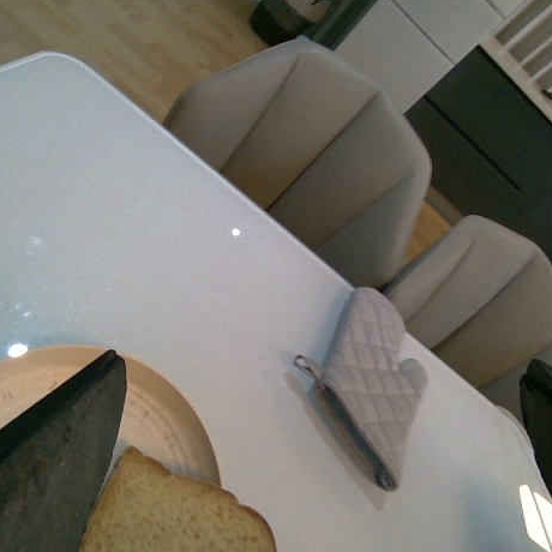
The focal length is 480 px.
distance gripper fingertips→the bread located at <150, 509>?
30.7 cm.

